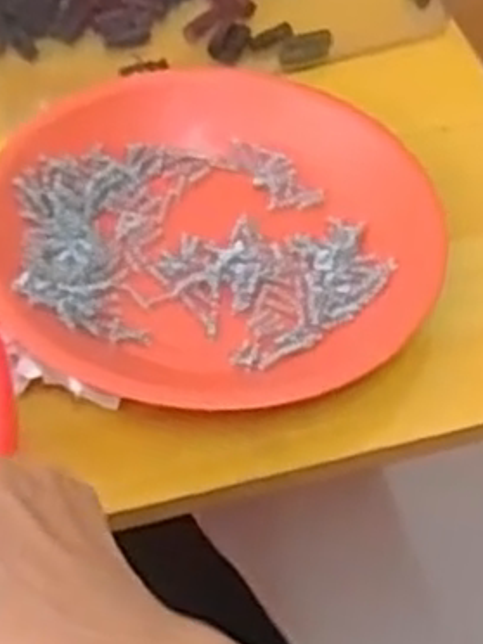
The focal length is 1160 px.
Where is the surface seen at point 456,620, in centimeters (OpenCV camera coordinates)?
(18.6, 25.8, 100.1)

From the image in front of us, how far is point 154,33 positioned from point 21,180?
0.15 meters

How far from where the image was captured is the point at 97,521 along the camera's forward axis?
34.1 cm

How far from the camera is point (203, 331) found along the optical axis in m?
0.48

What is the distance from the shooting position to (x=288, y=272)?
0.50m

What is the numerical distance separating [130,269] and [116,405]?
0.07 m

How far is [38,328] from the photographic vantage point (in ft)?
1.53

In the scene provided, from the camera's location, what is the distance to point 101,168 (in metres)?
0.54

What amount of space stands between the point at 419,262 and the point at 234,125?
12.6cm

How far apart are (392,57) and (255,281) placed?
17.4 cm

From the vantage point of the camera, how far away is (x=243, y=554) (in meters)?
0.95

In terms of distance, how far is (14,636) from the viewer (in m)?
0.29

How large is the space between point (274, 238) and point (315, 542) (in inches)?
20.47

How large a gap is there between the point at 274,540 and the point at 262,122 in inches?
19.27

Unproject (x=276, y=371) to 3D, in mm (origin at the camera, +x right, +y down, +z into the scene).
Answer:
(14, 20, 474)

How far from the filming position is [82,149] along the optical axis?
535 millimetres

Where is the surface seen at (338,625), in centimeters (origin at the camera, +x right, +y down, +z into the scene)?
(8.3, 25.9, 98.8)

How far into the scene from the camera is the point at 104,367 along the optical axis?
46.8 centimetres
